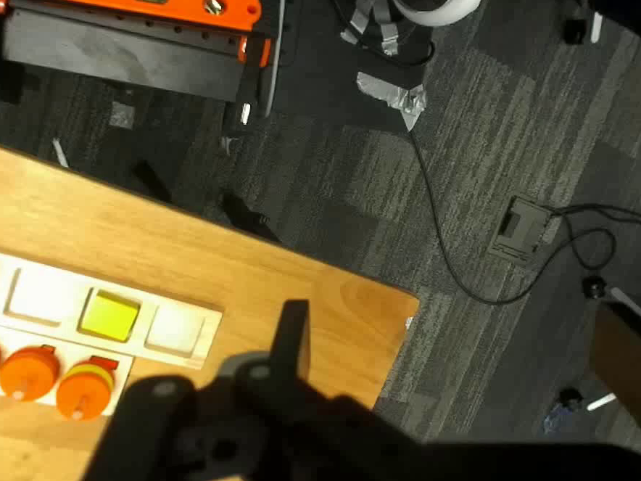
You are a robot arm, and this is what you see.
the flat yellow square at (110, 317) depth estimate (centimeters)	41.6
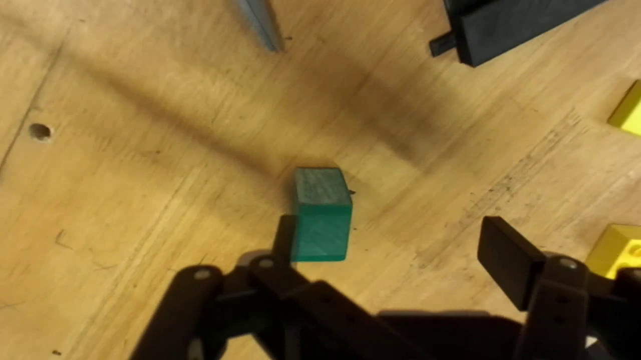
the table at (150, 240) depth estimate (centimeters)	21.5
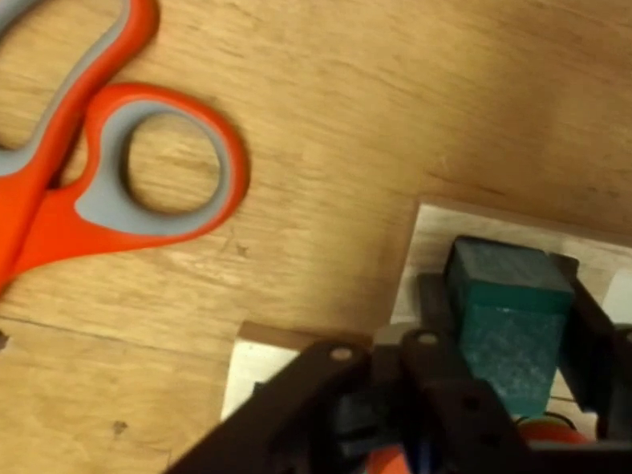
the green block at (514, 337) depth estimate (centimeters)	14.3
